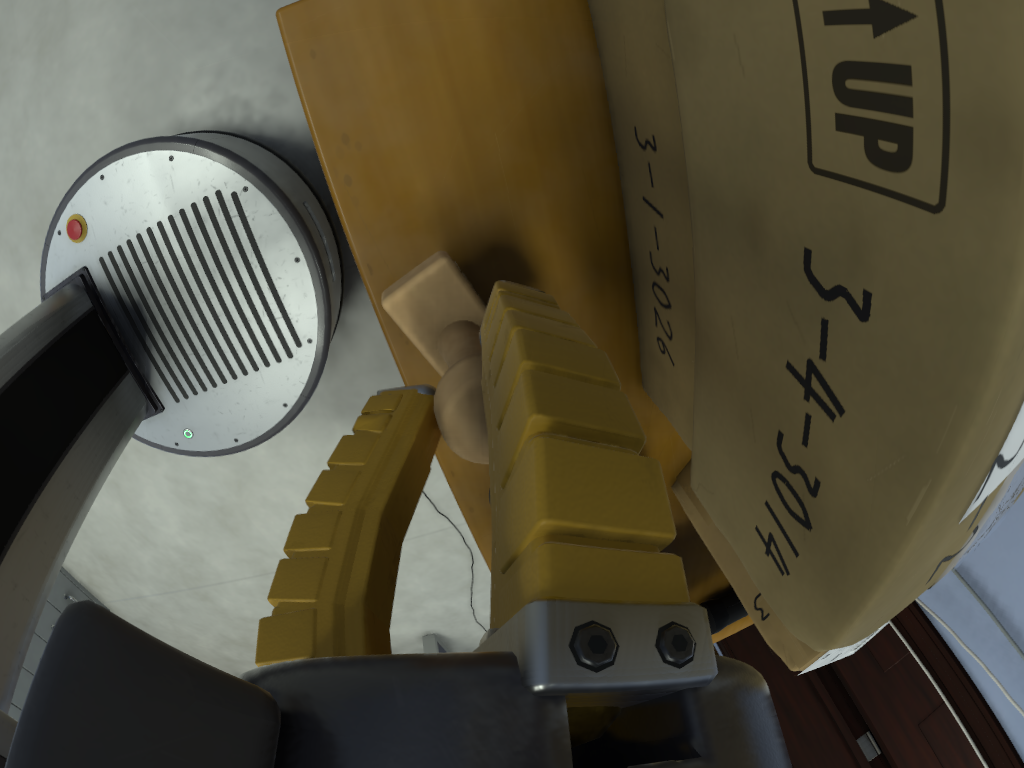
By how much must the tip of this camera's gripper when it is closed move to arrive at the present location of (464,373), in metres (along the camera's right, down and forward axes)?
(-0.005, -0.006, -0.015)

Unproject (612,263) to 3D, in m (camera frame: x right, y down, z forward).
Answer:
(0.051, -0.061, 0.227)

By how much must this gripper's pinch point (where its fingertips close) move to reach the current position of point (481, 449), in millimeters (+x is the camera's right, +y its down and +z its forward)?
(-1, 14, -17)

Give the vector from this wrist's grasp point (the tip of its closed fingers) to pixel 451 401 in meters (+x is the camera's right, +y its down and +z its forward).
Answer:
(-0.009, 0.001, -0.018)

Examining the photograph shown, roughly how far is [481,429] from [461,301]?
0.204 ft

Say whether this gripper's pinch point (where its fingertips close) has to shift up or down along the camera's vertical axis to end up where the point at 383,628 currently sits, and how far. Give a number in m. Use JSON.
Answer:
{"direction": "down", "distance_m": 0.048}

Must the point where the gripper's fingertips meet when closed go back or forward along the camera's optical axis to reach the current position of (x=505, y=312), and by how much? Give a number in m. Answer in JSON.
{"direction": "back", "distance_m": 0.046}

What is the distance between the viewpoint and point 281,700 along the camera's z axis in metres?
0.034

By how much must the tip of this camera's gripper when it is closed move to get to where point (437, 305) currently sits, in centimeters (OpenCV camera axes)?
(-1.9, -3.2, 2.3)

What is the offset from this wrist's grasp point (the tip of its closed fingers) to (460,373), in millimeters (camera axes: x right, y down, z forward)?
(-7, -6, -15)

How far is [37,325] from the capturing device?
397 millimetres

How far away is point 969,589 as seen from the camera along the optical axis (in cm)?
36.5

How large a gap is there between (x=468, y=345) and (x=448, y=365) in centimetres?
1.1

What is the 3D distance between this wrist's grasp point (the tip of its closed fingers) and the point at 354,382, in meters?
0.928

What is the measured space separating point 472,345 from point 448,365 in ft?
0.039

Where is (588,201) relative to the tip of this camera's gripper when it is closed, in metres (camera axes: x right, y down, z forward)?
(0.044, -0.090, 0.066)

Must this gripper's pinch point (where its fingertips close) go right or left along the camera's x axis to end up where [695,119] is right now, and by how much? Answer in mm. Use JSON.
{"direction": "right", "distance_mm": 56}

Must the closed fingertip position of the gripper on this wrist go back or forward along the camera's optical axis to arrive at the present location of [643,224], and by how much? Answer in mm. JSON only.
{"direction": "forward", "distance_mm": 54}

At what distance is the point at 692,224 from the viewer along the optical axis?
12.6 centimetres

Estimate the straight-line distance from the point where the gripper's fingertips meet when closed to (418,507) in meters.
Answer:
1.178
